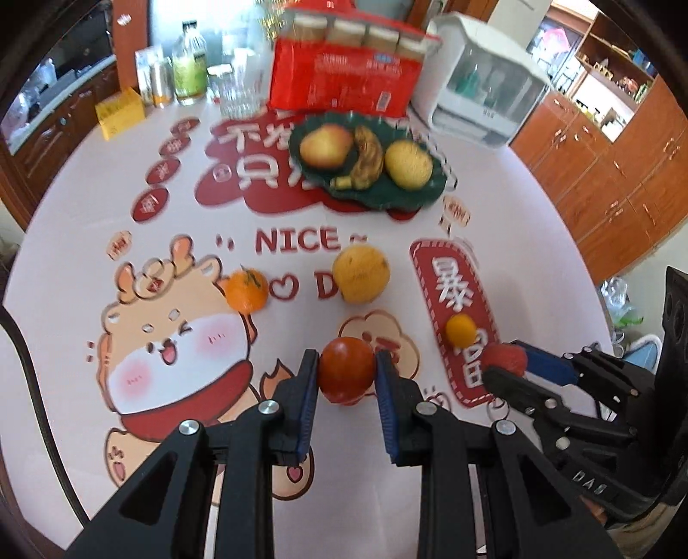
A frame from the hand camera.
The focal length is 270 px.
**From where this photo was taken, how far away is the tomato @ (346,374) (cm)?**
Looks like 10.8 centimetres.

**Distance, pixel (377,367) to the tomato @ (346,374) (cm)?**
1.4 centimetres

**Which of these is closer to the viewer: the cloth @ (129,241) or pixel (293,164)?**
That's the cloth @ (129,241).

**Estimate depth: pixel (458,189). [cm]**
I'd say 40.1 centimetres.

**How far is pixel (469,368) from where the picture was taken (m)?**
Estimated at 0.258 metres.

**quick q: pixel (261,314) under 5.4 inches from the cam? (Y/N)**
N.

